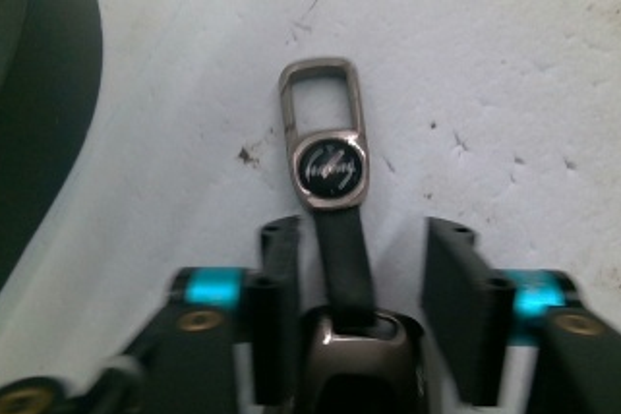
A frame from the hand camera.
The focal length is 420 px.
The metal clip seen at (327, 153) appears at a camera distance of 10.7 centimeters.
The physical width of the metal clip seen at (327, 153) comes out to 2.0 centimeters.
